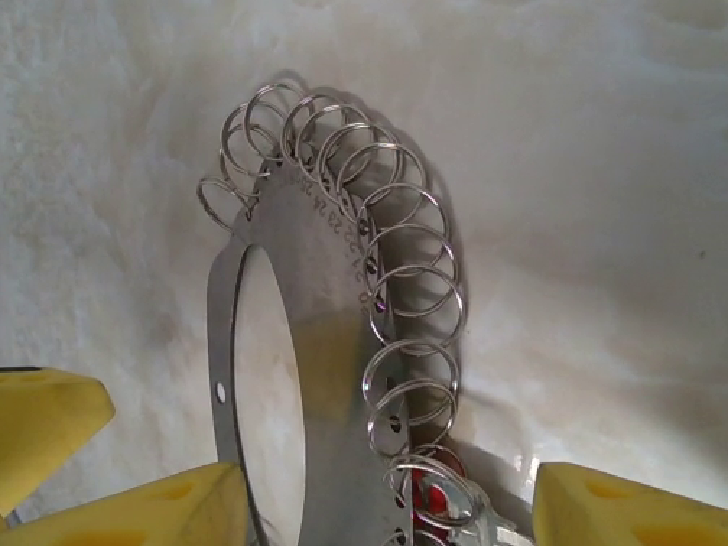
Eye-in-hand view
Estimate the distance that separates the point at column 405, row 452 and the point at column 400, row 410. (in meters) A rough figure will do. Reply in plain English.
approx 0.01 meters

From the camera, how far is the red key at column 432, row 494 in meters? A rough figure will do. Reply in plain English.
0.14 meters or so.

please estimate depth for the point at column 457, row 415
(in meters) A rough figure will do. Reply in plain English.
The camera is 0.14 meters from the point at column 457, row 415.

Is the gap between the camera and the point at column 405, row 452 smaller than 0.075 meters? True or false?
False

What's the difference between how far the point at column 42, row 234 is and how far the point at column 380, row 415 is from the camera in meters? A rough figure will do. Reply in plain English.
It's 0.24 meters deeper.

